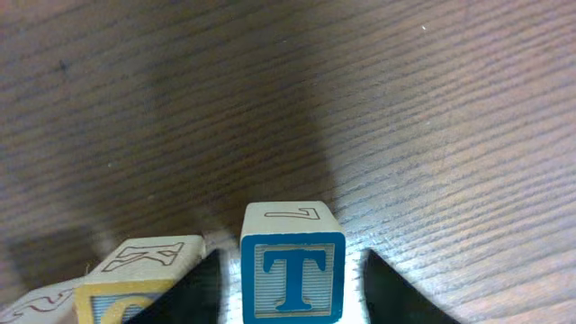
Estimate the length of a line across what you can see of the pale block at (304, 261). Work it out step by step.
Real size: about 2.8 cm
Opposite edges: (241, 263), (343, 261)
Size in pixels = sqrt((343 - 241)^2 + (263 - 261)^2) = 102 px
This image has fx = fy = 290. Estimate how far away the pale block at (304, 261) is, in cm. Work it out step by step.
Distance from the camera = focal length * real size / size in pixels = 290 * 2.8 / 102 = 8.0 cm
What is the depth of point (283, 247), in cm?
8.0
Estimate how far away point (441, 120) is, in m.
0.11
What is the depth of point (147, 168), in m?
0.10
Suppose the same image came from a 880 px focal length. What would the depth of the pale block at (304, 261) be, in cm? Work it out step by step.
Distance from the camera = focal length * real size / size in pixels = 880 * 2.8 / 102 = 24.2 cm
